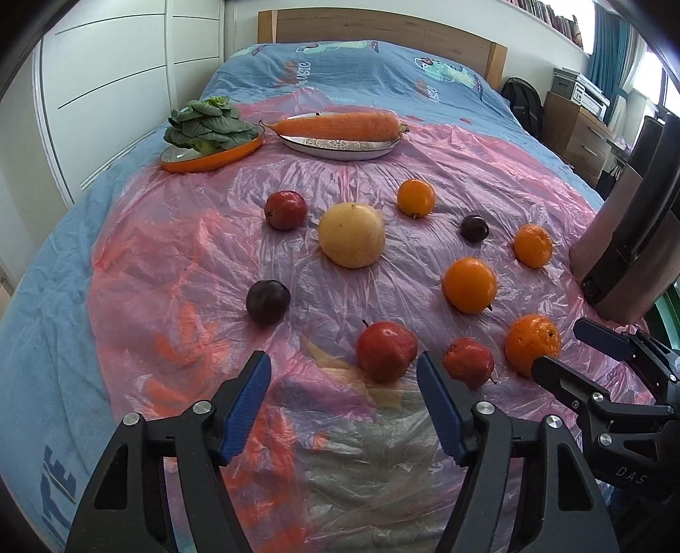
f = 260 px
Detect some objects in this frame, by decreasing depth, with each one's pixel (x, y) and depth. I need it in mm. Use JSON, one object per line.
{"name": "orange carrot", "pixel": [377, 126], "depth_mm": 325}
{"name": "white patterned plate", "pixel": [339, 150], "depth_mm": 294}
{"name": "orange plate", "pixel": [212, 162], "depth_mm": 280}
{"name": "green leafy vegetable", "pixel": [213, 125], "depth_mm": 276}
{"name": "orange fruit", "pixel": [416, 198], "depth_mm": 228}
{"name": "orange fruit", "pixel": [533, 246], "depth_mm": 200}
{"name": "red apple", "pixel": [286, 210], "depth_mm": 200}
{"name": "yellow round pear", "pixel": [352, 235], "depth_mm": 176}
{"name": "orange fruit", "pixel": [469, 284], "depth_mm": 163}
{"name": "orange fruit", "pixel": [531, 337], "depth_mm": 138}
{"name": "red apple", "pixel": [385, 350], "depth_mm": 132}
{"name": "red apple", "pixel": [467, 361], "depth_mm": 131}

